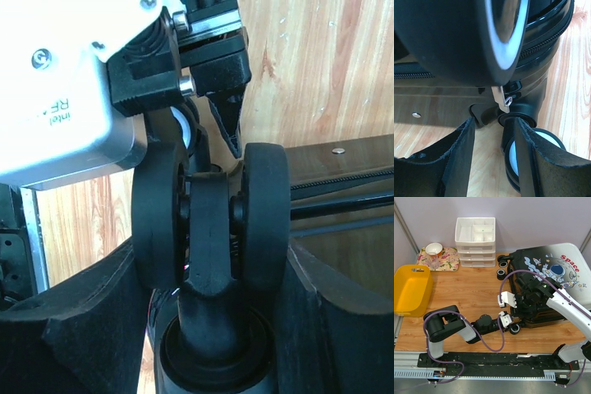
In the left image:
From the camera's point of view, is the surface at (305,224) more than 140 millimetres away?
yes
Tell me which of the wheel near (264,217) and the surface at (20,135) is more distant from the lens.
wheel near (264,217)
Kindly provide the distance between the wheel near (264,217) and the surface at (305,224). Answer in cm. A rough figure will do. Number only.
9
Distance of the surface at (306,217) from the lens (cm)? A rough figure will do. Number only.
20
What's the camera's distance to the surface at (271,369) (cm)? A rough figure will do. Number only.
13
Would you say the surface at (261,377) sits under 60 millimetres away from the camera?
no
